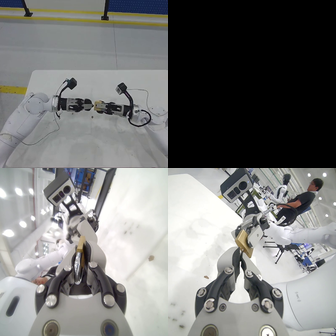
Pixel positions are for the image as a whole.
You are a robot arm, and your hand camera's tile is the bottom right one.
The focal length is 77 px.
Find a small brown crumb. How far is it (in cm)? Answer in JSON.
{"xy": [206, 277], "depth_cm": 22.0}
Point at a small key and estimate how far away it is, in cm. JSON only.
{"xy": [242, 251], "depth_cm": 13.1}
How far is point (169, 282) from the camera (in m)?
0.157
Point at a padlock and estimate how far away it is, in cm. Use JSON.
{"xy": [243, 242], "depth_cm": 12.9}
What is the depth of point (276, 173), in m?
3.879
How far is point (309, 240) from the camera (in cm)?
41.4
